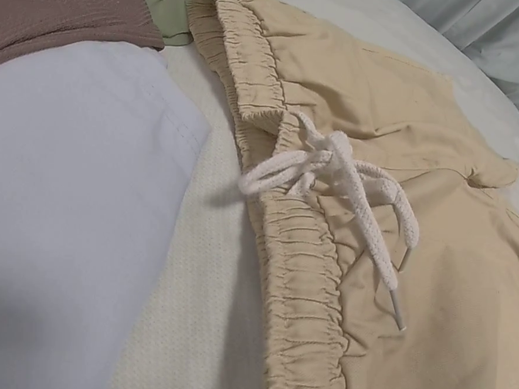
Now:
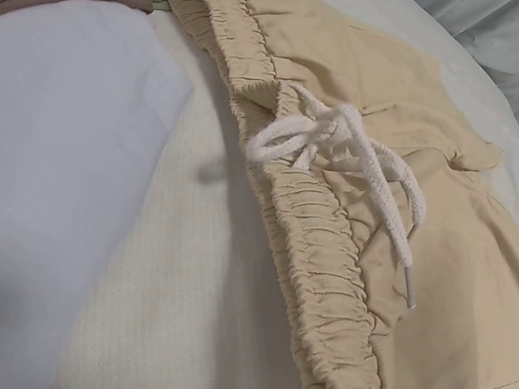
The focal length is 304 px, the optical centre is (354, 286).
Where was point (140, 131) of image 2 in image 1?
[158, 180]
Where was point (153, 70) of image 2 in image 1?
[167, 113]
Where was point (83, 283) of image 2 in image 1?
[110, 347]
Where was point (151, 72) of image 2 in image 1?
[166, 115]
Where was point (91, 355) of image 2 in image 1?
out of view
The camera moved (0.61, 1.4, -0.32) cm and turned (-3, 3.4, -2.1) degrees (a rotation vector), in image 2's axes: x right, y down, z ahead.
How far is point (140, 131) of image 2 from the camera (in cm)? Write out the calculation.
Same point in image 1: (158, 180)
Lens distortion: too large to triangulate
Depth ≈ 10.6 cm
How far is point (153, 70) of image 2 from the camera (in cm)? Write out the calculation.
Same point in image 1: (167, 113)
Lens distortion: too large to triangulate
Depth ≈ 11.1 cm
